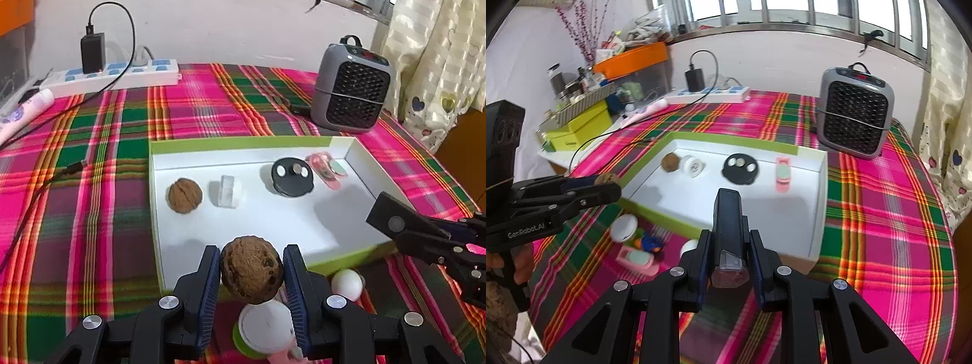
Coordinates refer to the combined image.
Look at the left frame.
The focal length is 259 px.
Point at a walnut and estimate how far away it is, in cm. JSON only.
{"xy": [251, 270], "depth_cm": 10.3}
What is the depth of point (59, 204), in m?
0.194
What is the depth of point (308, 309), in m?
0.075
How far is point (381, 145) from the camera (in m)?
0.384
